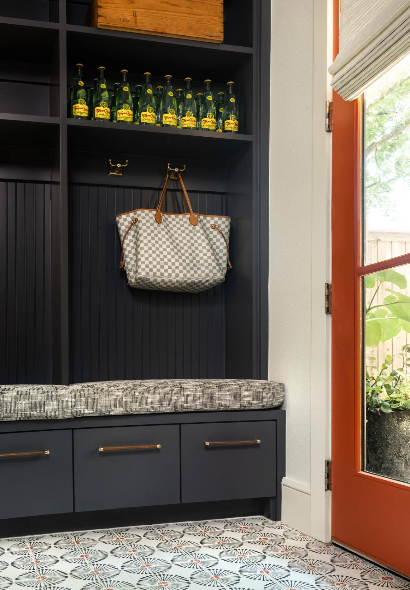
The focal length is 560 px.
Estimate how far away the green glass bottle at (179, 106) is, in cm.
260.7
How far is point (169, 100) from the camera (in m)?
2.54
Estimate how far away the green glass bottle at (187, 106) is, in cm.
257.0
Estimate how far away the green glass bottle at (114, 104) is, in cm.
253.5
